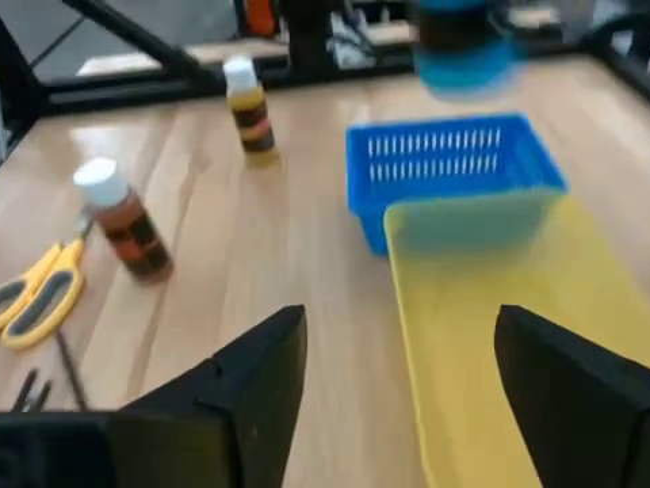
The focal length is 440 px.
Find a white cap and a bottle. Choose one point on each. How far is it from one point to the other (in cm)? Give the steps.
White cap: pixel (103, 185), depth ≈ 28.2 cm
Bottle: pixel (118, 210), depth ≈ 29.5 cm
Offset in the image plane ≈ 1.6 cm
Depth offset = 29.5 − 28.2 = 1.3 cm
Straight-line distance = √(offset in the image plane² + depth offset²) = √(1.6² + 1.3²) = 2.1 cm
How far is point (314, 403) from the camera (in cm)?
26.9
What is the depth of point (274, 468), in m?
0.080
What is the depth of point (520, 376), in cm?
9.1
